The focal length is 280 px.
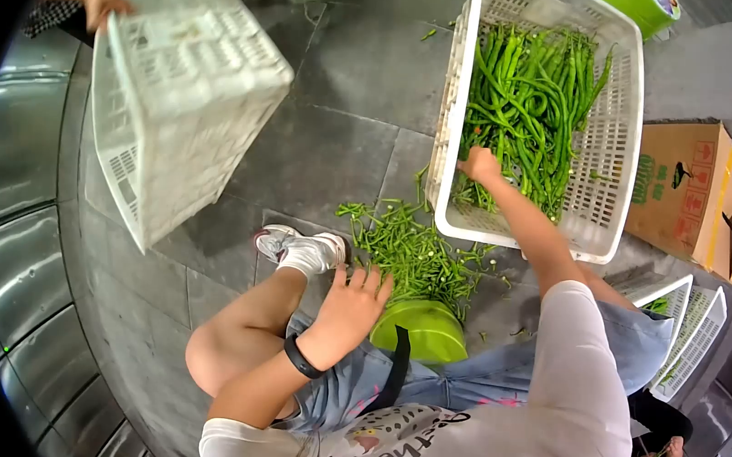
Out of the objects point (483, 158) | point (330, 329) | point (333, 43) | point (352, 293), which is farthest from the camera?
point (333, 43)

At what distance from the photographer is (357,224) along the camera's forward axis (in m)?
0.729

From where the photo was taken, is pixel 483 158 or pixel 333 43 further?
pixel 333 43

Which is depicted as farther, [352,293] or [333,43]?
[333,43]

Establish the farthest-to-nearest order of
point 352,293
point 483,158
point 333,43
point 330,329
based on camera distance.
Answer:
point 333,43, point 483,158, point 352,293, point 330,329

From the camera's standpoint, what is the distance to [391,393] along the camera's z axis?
40.6 centimetres

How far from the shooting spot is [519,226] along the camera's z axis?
0.373 m

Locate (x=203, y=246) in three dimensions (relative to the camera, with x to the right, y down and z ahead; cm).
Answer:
(-53.9, 6.0, 81.0)

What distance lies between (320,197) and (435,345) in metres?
0.461

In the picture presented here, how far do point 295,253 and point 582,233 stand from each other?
657mm

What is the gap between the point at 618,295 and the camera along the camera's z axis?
1.285 ft

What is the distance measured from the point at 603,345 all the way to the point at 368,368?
0.362m

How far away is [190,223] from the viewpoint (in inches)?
30.95

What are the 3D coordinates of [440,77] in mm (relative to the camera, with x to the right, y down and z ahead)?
(179, -386, 618)

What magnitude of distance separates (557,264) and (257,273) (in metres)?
0.771

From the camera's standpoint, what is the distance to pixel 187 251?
830 millimetres

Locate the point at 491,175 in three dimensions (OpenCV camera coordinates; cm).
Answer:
(22.1, -9.5, 45.3)

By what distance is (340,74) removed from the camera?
63.5 centimetres

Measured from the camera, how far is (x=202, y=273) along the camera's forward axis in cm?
86.0

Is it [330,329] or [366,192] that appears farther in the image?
[366,192]

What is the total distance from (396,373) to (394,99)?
604 millimetres

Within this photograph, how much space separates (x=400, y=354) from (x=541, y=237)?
1.040 feet

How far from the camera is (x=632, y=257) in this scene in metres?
0.643
